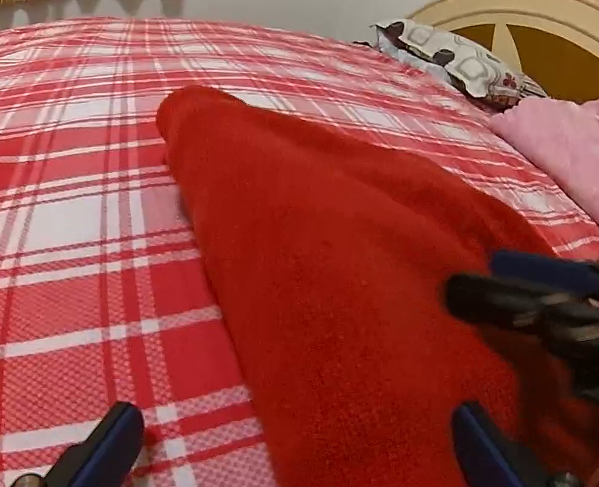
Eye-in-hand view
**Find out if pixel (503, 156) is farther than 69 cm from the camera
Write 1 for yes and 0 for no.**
0

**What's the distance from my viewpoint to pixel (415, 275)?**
14.2 cm.

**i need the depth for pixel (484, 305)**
12.7 cm.

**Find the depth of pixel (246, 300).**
13.7 cm.

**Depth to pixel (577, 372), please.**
8.4 cm.

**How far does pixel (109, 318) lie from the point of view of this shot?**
14.1 cm.

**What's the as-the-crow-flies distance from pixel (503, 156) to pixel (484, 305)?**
49.7 cm.

